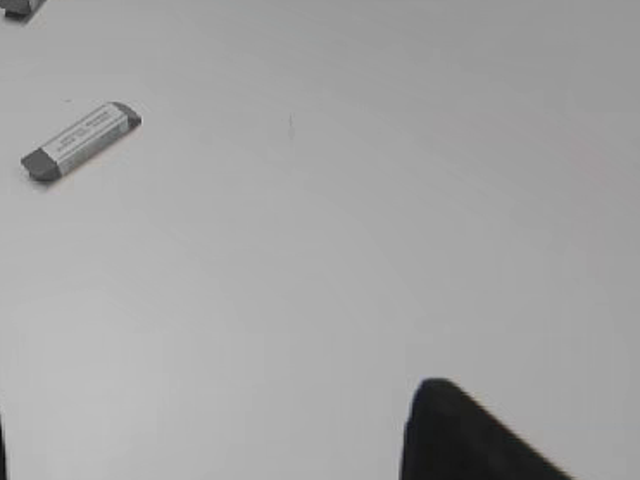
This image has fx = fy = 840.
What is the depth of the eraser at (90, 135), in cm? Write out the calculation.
Physical size ≈ 5.9 cm
Endpoints: (32, 175), (129, 109)
Size in the image = √((129 − 32)² + (175 − 109)²) = 117 px
Depth = focal length × physical size / size in the image = 840 × 5.9 / 117 = 42.4 cm
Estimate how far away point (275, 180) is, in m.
0.412
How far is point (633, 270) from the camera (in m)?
0.383
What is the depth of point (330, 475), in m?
0.336
